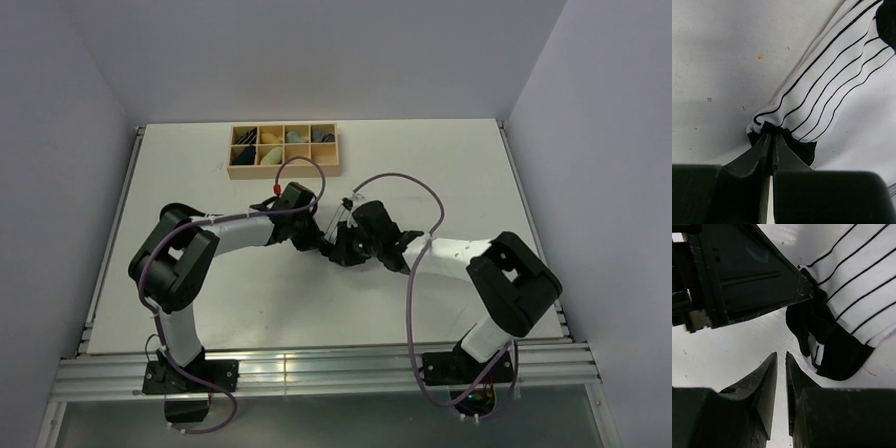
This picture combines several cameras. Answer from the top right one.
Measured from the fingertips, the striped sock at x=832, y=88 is 7.0cm away.
